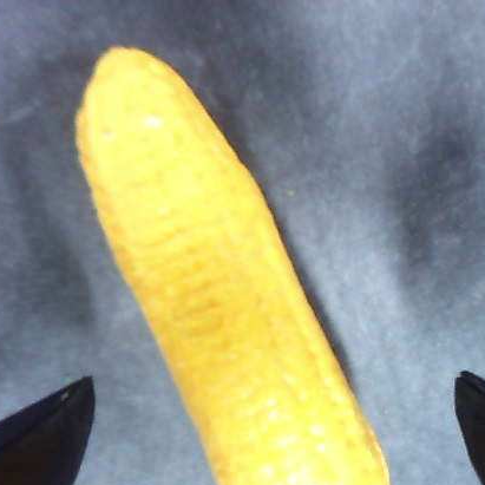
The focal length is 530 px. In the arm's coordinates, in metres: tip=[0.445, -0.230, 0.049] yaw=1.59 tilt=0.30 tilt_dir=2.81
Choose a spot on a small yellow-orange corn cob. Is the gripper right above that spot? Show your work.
Small yellow-orange corn cob: at (233, 319)
Where the gripper would land: (265, 364)
Offset right in the image ≈ -0.011 m
Offset up in the image ≈ 0.019 m
Image right, in the arm's axes = (cos(yaw), sin(yaw)) = (cos(1.59), sin(1.59)) = (-0.019, 1.000)
Image up, in the arm's axes = (-sin(yaw), cos(yaw)) = (-1.000, -0.019)
Move = offset right × image right + offset up × image up = -0.011 × (-0.019, 1.000) + 0.019 × (-1.000, -0.019) = (-0.019, -0.011) m
New position = tip + move = (0.445, -0.230) + (-0.019, -0.011) = (0.426, -0.241) m
Distance to move = √((-0.019)² + (-0.011)²) = 0.022 m
Lined up (within 0.02 m)? 0.022 ≥ 0.02, so no
